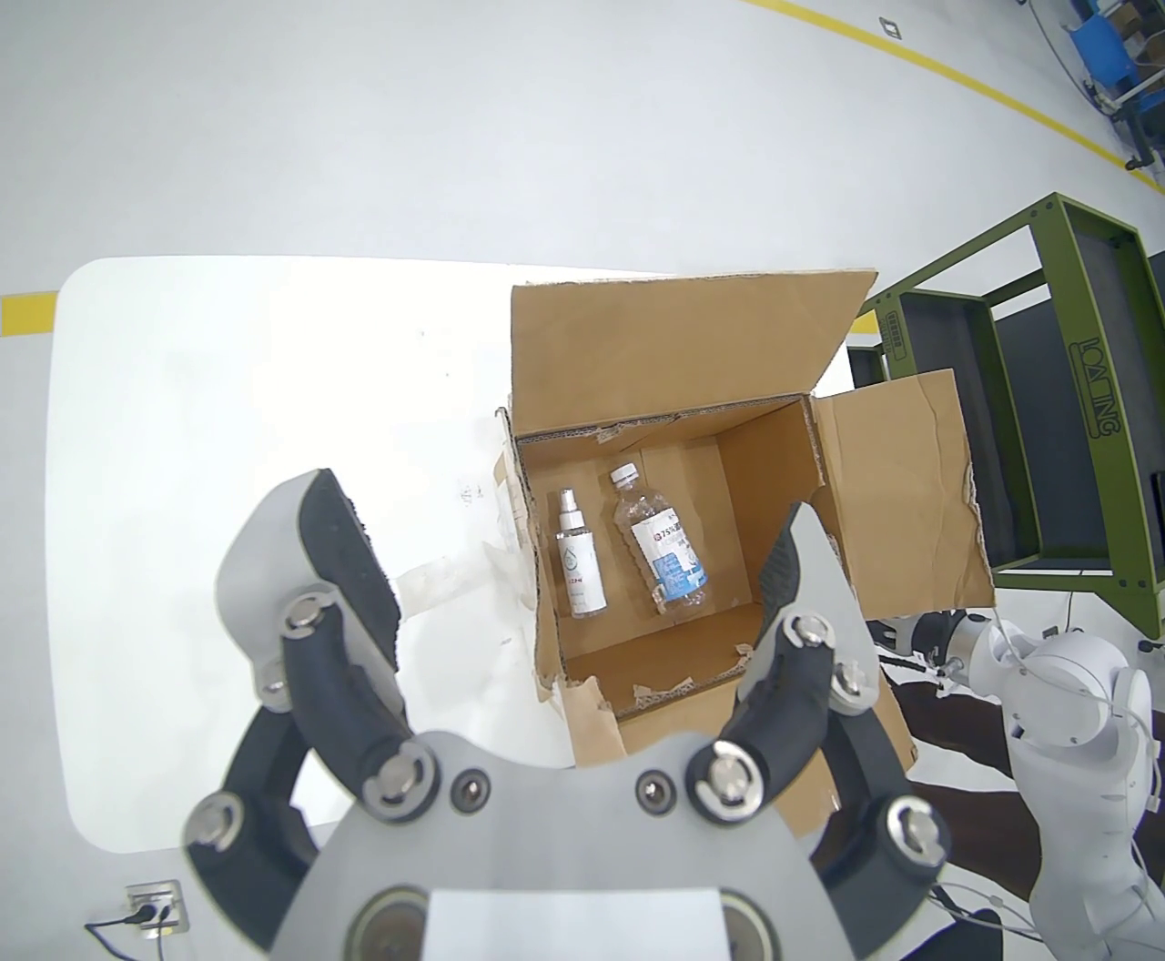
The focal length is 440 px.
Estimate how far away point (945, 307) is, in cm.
103.2
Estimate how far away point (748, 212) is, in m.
1.461
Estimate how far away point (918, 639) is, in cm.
45.1
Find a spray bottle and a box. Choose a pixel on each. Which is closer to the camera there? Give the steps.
Spray bottle: at (577, 565), depth: about 46.6 cm
Box: at (674, 348), depth: about 33.0 cm
Comparison: 33.0 < 46.6
Closer: box
